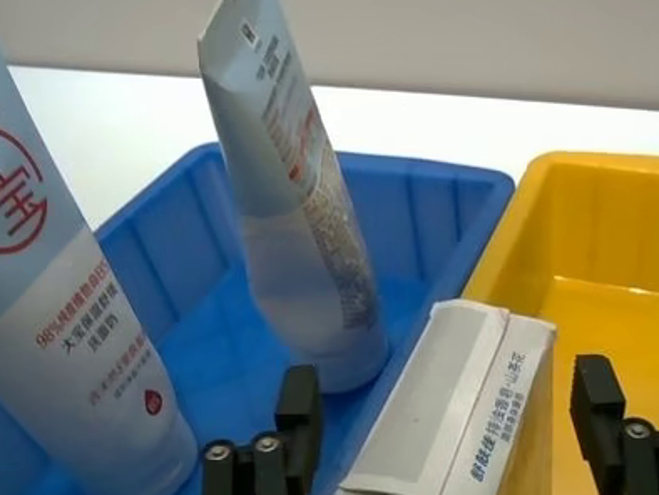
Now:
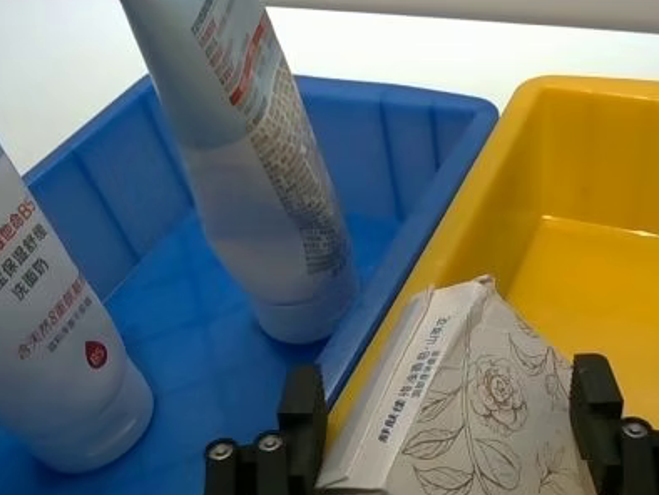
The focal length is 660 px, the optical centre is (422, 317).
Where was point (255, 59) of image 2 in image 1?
[307, 140]
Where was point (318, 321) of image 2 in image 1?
[351, 373]
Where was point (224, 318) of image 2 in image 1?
[261, 371]
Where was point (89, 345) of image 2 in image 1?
[148, 393]
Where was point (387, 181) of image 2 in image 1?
[411, 245]
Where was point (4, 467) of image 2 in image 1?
out of view
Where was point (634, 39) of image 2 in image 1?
[632, 116]
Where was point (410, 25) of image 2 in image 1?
[425, 104]
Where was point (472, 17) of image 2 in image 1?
[481, 96]
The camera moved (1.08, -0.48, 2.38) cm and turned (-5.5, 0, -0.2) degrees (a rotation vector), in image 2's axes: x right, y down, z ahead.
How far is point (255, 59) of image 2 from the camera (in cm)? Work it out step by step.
Match in image 1: (307, 140)
Lens distortion: small
With the camera's turn undone = (307, 140) rotated by (5.5, 0, 0.2) degrees = (304, 70)
Shift in x = 304 − 255 = 49 px
Pixels from centre = 304 − 422 = -118 px
Depth = (focal length × move right − pixels from centre × move ahead) ÷ shift = (660 × 1.08 − (-118) × 2.38) ÷ 49 = (712.8 − (-280.84)) ÷ 49 = 993.64 ÷ 49 = 20.3 cm
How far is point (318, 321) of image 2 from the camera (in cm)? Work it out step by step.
Match in image 1: (351, 373)
Lens distortion: small
With the camera's turn undone = (351, 373) rotated by (5.5, 0, 0.2) degrees = (351, 309)
Shift in x = 351 − 318 = 33 px
Pixels from centre = 351 − 422 = -71 px
Depth = (focal length × move right − pixels from centre × move ahead) ÷ shift = (660 × 1.08 − (-71) × 2.38) ÷ 33 = (712.8 − (-168.98)) ÷ 33 = 881.78 ÷ 33 = 26.7 cm
